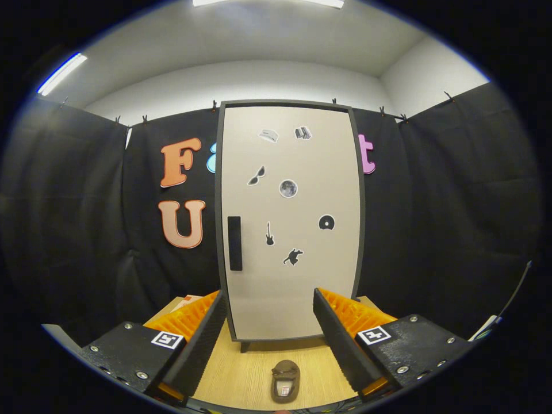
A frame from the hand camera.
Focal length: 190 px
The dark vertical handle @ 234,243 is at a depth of 0.398 metres.
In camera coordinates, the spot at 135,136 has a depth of 0.925 metres.
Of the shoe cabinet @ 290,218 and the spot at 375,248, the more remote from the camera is the spot at 375,248.
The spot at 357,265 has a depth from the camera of 0.430 metres.
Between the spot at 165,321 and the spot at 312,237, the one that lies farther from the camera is the spot at 312,237.
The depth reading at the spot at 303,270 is 0.425 metres.
